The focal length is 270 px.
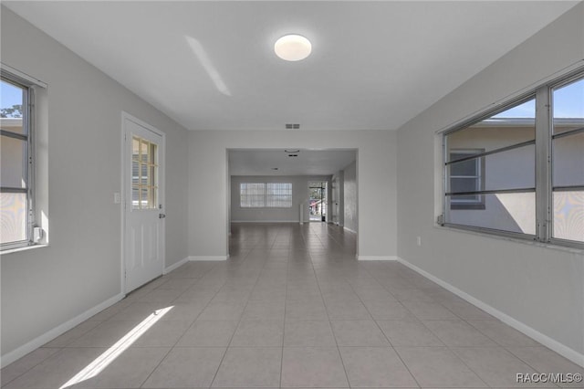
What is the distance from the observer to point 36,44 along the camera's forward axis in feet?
6.64

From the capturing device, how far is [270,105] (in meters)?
3.63

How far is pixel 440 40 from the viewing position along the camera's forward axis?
2.16 meters

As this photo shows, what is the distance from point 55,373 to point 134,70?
2.59m

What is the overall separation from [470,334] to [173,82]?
3723 mm

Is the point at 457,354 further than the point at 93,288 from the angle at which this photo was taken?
No

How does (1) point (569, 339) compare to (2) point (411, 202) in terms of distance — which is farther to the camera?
(2) point (411, 202)

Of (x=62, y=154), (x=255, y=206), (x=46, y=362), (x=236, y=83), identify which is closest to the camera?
(x=46, y=362)

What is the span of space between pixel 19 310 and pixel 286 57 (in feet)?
9.01

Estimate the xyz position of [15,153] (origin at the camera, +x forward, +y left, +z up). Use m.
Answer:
(1.95, 2.03, 0.30)

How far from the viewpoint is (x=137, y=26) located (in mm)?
1979

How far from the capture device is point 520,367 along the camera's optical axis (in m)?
1.75

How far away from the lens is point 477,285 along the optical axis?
2750 mm

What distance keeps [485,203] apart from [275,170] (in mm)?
9034

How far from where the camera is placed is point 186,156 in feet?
15.9

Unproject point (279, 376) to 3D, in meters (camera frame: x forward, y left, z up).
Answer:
(1.66, 0.08, -1.14)

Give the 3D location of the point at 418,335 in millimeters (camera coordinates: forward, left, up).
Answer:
(2164, -1031, -1150)

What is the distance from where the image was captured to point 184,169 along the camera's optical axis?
477 centimetres

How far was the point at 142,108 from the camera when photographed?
136 inches

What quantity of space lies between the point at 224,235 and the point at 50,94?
327 centimetres

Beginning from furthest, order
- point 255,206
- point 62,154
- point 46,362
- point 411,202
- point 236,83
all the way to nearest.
point 255,206
point 411,202
point 236,83
point 62,154
point 46,362

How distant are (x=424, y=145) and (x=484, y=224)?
4.37ft

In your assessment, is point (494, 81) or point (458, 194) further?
point (458, 194)
